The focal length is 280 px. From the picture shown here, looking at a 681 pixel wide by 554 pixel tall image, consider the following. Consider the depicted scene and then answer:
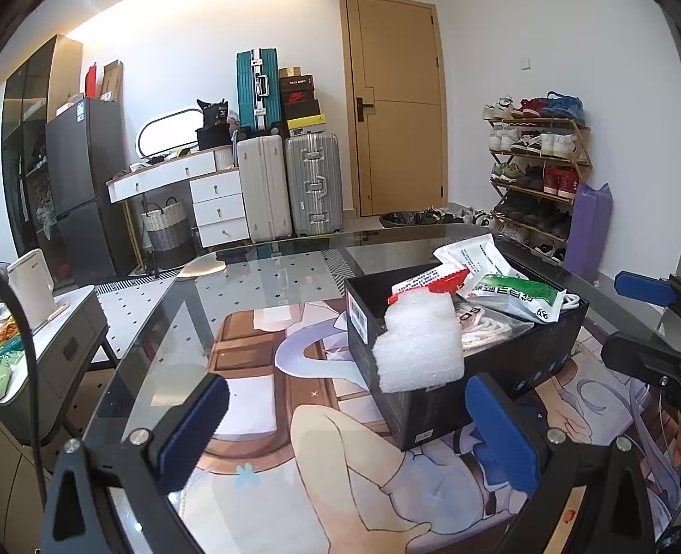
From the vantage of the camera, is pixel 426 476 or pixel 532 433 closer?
pixel 532 433

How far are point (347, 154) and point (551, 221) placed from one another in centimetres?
163.9

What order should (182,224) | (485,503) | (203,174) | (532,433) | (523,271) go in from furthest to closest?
(182,224) > (203,174) > (523,271) > (485,503) > (532,433)

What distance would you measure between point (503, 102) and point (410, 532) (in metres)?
1.961

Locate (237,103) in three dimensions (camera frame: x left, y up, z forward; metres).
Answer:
(0.740, 1.247, 1.655)

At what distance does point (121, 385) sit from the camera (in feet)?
0.713

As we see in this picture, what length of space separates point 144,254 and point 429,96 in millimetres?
2771

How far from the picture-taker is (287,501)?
129mm

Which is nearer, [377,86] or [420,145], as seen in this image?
[377,86]

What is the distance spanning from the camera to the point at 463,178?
227.3cm

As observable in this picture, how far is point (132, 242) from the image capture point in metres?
1.773

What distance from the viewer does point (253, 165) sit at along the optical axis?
1647mm

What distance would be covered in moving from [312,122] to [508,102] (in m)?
1.284

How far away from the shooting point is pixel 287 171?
1750 mm

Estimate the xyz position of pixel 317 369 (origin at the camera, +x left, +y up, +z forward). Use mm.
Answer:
(20, -81, 239)

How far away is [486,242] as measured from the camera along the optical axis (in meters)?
0.248

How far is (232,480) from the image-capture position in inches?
5.50

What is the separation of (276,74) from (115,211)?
4.913 feet

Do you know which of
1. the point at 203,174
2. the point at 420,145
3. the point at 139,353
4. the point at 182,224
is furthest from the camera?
the point at 420,145

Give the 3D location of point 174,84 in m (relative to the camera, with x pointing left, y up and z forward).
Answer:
(1.310, 1.532, 1.562)

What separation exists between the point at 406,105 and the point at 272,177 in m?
1.393

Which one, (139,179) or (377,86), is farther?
(377,86)

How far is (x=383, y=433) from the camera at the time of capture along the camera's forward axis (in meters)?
0.173
